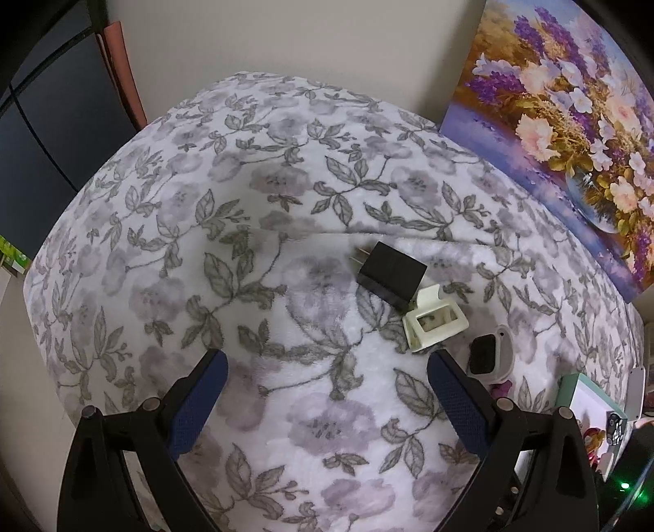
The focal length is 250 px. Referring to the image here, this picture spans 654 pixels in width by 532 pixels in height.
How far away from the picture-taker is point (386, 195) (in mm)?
278

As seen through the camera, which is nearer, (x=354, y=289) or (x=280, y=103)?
(x=354, y=289)

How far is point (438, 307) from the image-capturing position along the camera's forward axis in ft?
0.67

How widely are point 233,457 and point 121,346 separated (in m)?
0.16

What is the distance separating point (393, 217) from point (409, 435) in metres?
0.22

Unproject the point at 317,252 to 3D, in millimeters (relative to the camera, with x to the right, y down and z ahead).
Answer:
(-8, -27, 241)

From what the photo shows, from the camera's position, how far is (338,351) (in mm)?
208

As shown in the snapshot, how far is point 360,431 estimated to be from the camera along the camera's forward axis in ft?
0.60

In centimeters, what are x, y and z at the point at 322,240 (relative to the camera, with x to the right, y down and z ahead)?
(-0.4, -3.9, 24.0)

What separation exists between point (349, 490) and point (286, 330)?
0.16m

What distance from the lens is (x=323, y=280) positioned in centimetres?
23.2

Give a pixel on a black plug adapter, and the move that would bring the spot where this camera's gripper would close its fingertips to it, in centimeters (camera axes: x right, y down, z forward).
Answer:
[391,276], offset (5.6, -3.9, 7.8)

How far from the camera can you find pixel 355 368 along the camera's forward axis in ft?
0.67

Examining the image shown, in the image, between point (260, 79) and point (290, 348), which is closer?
point (290, 348)

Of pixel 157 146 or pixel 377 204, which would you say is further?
pixel 157 146

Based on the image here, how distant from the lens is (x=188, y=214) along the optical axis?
10.08 inches

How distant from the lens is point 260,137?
0.31 metres

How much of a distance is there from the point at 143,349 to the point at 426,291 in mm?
273

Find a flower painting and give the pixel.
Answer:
(572, 111)
